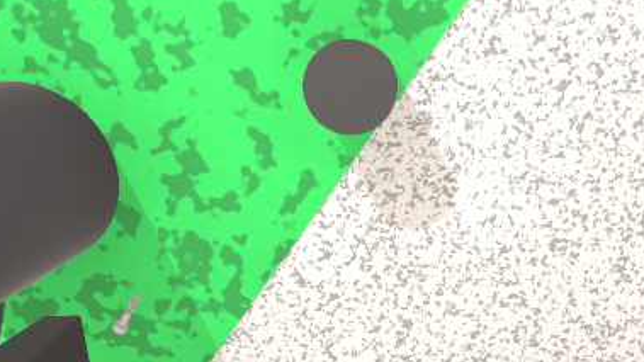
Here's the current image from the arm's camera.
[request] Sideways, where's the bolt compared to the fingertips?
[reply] Approximately 4.5 inches left.
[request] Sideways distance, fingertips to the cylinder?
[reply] Probably 0.7 inches left.
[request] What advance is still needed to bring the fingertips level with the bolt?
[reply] About 4.6 inches, forward only.
